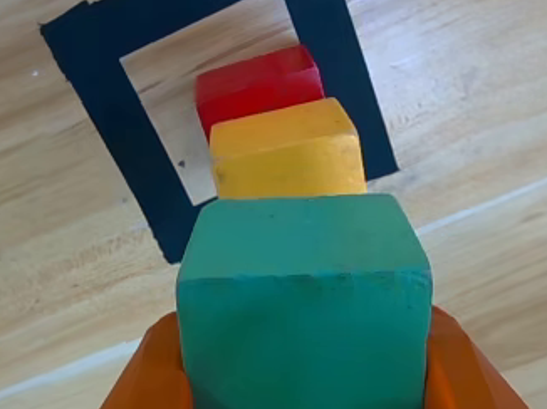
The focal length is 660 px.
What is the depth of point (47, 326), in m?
0.29
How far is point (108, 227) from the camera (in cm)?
27.0
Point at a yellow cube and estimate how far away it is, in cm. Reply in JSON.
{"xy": [286, 151], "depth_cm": 17.6}
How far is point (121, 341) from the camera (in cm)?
29.8
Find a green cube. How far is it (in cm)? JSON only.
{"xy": [302, 341], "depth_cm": 11.5}
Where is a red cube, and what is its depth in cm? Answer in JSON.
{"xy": [257, 86], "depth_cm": 20.6}
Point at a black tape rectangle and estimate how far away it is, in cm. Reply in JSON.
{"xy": [103, 47], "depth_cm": 23.5}
